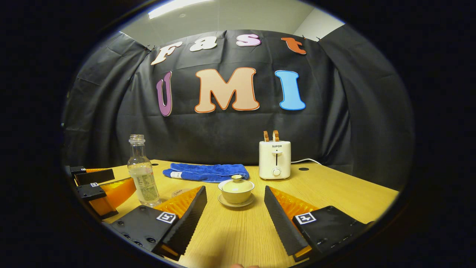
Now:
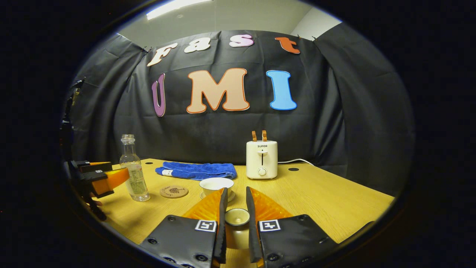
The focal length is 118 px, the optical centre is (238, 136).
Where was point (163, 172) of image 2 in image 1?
[172, 174]
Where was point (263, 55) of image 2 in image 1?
[271, 55]
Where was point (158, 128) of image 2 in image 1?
[163, 128]
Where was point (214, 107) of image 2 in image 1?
[223, 106]
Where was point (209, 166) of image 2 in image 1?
[220, 167]
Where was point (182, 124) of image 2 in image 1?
[189, 123]
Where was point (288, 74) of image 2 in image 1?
[296, 74]
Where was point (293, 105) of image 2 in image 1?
[302, 105]
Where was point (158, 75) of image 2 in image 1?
[163, 74]
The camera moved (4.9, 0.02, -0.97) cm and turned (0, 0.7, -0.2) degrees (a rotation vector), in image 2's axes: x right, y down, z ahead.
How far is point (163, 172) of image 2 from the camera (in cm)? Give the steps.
Match in image 1: (172, 174)
Lens distortion: too large to triangulate
Estimated depth ≈ 45.4 cm
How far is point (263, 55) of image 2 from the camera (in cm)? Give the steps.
Match in image 1: (271, 55)
Lens distortion: too large to triangulate
Estimated depth ≈ 65.7 cm
